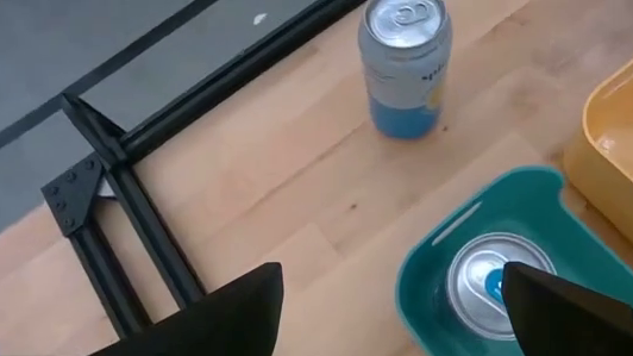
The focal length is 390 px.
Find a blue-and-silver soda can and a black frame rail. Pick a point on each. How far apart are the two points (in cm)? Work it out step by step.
Blue-and-silver soda can: pixel (403, 33), depth ≈ 24.8 cm
Black frame rail: pixel (100, 178), depth ≈ 36.6 cm
Difference across the image ≈ 28.9 cm
Depth difference = 36.6 - 24.8 = 11.8 cm
Distance = sqrt(difference across the image^2 + depth difference^2) = sqrt(28.9^2 + 11.8^2) = 31.2 cm
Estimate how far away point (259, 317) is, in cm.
8.9
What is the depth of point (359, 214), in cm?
34.6
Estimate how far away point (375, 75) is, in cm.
27.6
